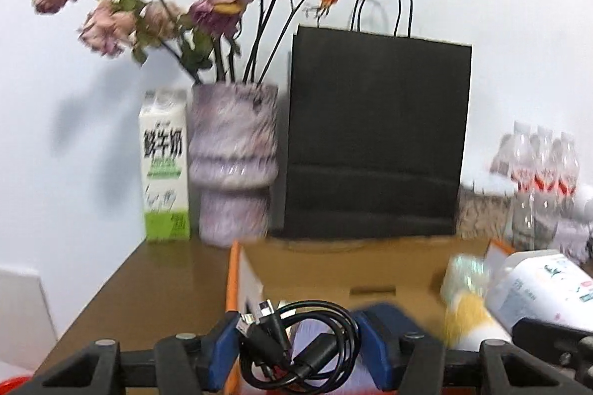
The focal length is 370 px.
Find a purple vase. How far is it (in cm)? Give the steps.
Location: (233, 168)
Opposite edges: (189, 165), (276, 164)
Apparent size = √((276 - 189)² + (165 - 164)²) = 87 px
True size ≈ 12.8 cm
Distance = focal length × true size / apparent size = 370 × 12.8 / 87 = 54.4 cm
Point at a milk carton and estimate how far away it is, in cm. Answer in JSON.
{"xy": [161, 116], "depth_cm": 50.1}
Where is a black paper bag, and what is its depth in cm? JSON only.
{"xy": [377, 105], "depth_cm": 48.9}
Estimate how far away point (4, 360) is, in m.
0.803
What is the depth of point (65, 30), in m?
0.530
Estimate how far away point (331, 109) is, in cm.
49.1
